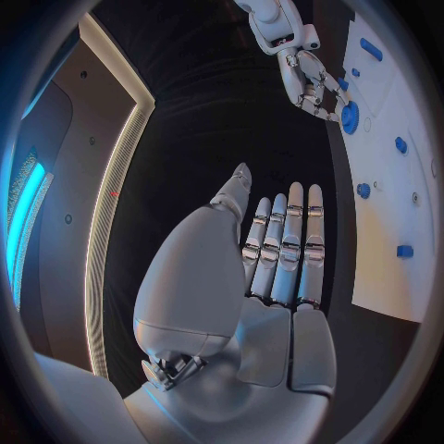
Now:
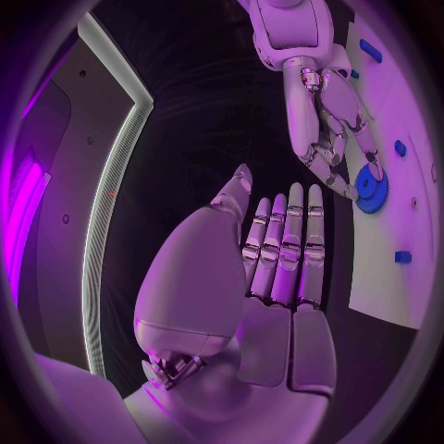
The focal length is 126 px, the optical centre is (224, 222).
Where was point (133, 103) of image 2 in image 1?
[135, 103]
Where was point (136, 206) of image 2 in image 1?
[138, 206]
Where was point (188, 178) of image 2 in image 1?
[190, 177]
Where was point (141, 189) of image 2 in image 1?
[143, 188]
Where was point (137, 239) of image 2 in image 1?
[139, 238]
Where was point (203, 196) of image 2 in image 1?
[205, 195]
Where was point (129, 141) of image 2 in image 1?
[131, 141]
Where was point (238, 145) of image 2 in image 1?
[240, 144]
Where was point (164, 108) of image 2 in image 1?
[165, 108]
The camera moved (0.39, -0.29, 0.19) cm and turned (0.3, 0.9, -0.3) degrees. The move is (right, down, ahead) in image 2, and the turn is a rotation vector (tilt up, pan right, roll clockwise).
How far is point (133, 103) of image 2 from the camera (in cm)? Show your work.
Match in image 1: (135, 103)
Lens distortion: too large to triangulate
Depth by eye ≈ 100.5 cm
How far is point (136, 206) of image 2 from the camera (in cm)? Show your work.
Match in image 1: (138, 206)
Lens distortion: too large to triangulate
Depth by eye ≈ 91.2 cm
